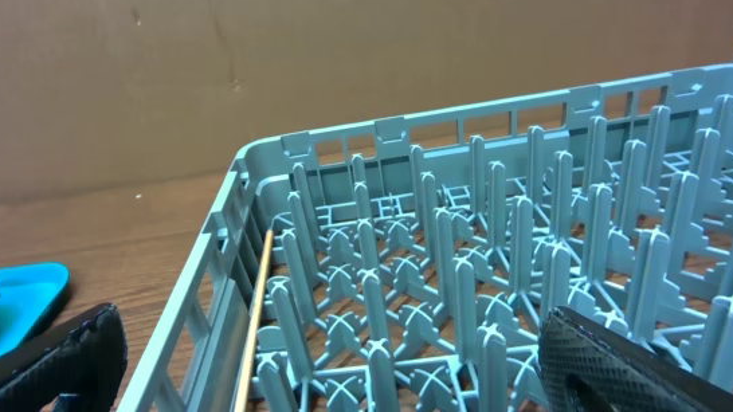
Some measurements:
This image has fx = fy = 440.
### Which direction, left or right, aligns the end effector with the thin wooden stick seen at (249, 353)? Reply in plain English.
Going by the photo, left.

### Need depth of the thin wooden stick seen at (249, 353) from the camera. Measure in mm. Reply in plain English.
Depth: 296 mm.

### Homework: in the wrist camera image, how far above or below the gripper axis is the thin wooden stick seen at (249, 353) (mm)? Reply in plain English.
Moving 167 mm down aligns it.

